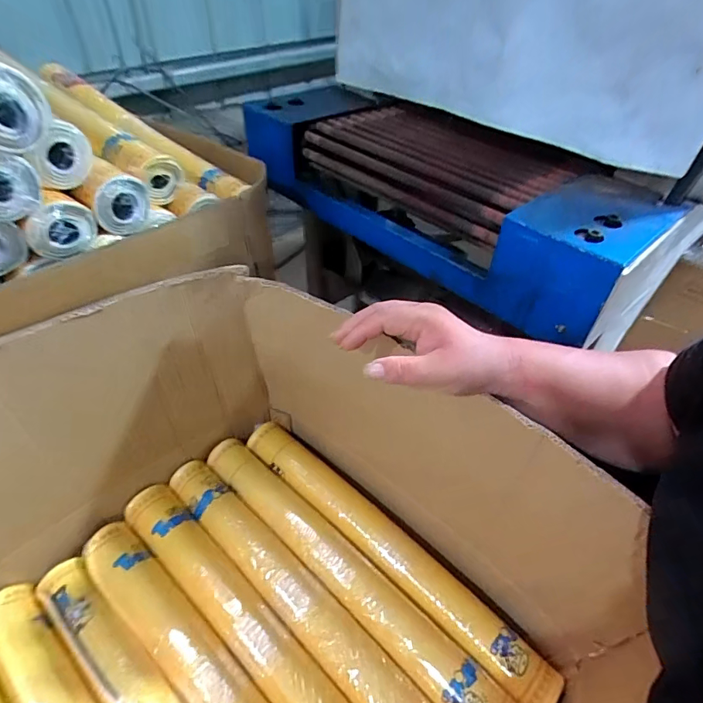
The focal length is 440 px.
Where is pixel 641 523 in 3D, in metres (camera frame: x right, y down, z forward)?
(0.211, 0.125, 0.314)

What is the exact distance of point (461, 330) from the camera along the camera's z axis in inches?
14.33

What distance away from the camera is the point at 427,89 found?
0.762 metres

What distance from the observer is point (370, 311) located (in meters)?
0.380

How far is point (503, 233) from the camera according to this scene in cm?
50.6

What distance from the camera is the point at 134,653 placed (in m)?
0.481

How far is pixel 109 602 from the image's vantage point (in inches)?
20.23

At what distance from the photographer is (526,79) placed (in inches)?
23.12

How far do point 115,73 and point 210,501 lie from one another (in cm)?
132.6

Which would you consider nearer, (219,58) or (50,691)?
(50,691)

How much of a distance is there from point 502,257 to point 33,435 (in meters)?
0.551

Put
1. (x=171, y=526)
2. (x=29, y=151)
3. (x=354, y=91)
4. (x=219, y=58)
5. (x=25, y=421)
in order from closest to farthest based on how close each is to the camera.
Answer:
1. (x=29, y=151)
2. (x=25, y=421)
3. (x=171, y=526)
4. (x=354, y=91)
5. (x=219, y=58)

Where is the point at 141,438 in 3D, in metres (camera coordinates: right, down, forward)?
(-0.272, 0.114, 0.575)

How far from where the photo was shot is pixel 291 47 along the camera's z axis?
182.7cm

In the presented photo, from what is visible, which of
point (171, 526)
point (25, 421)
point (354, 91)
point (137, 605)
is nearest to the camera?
point (25, 421)

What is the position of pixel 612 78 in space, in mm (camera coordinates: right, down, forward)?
(318, -333, 542)

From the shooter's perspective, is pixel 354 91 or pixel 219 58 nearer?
pixel 354 91

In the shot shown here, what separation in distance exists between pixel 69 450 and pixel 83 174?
30.1 centimetres

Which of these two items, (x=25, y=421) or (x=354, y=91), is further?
(x=354, y=91)

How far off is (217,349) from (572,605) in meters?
0.484

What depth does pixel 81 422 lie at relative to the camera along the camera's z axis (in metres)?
0.501

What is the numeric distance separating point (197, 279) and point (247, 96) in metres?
1.495

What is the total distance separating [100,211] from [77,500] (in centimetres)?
34.8
